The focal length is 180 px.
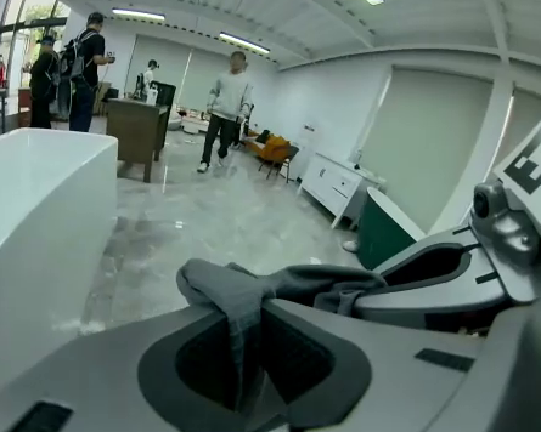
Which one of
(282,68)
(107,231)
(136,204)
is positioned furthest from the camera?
(282,68)

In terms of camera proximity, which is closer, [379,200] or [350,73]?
[379,200]

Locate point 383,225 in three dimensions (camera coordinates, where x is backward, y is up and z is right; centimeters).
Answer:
(-169.3, -9.6, 110.9)

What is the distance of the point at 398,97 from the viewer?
2229 mm

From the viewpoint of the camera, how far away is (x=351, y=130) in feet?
9.336

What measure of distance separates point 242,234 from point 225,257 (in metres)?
0.334

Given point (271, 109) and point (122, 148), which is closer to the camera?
point (122, 148)

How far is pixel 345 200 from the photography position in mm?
2344

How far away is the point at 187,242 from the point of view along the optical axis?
1.159 m

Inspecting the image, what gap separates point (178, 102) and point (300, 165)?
3.943m

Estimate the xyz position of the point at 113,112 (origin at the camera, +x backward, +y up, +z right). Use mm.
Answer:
(-1098, 886, -1314)

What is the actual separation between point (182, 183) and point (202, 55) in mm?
4518

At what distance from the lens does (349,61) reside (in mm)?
2765

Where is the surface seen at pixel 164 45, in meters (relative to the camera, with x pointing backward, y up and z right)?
(-3.267, 4.567, -2.692)

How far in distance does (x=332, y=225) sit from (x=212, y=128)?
6.931 feet

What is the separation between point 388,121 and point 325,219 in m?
1.805

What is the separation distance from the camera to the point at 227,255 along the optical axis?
3.989 feet

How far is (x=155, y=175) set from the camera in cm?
176.3

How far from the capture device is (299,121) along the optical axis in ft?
13.029

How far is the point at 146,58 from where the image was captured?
3.290 metres

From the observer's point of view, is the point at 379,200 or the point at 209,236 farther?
the point at 379,200

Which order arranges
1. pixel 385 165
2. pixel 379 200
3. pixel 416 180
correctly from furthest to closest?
pixel 385 165 → pixel 416 180 → pixel 379 200

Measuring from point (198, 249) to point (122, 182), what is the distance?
1085 mm
